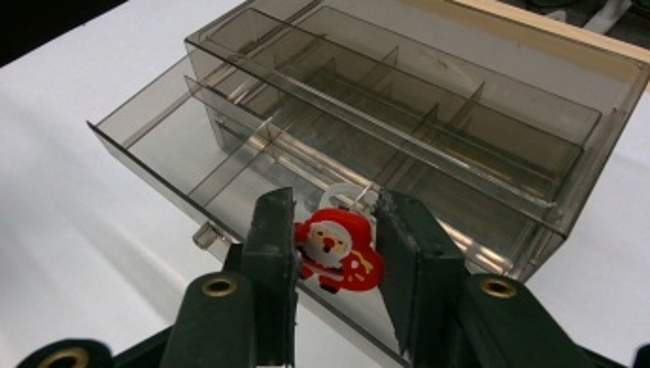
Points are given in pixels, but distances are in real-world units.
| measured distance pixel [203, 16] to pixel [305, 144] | 0.308 meters |
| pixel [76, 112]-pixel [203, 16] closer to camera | Pixel [76, 112] |
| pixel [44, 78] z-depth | 0.406 meters |
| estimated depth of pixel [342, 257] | 0.091 meters |
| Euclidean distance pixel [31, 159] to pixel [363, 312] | 0.309 meters |
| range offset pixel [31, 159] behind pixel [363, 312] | 0.098 meters |
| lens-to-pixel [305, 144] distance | 0.241 meters |
